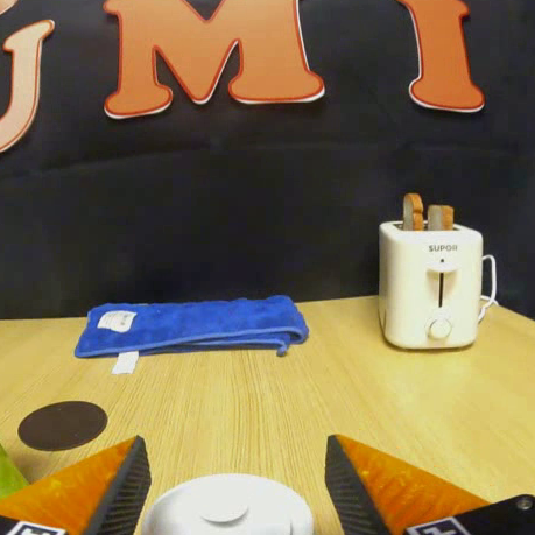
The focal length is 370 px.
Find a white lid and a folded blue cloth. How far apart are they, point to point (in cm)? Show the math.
White lid: pixel (224, 522), depth ≈ 13.2 cm
Folded blue cloth: pixel (191, 325), depth ≈ 55.7 cm
Difference in the image plane ≈ 7.1 cm
Depth difference = 55.7 − 13.2 = 42.5 cm
Straight-line distance = √(difference in the image plane² + depth difference²) = √(7.1² + 42.5²) = 43.1 cm
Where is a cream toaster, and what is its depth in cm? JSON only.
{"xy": [433, 283], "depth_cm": 41.0}
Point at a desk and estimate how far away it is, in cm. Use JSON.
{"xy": [532, 412], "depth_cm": 24.6}
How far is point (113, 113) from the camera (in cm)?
57.2
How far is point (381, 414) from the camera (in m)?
0.315
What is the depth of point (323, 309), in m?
0.662
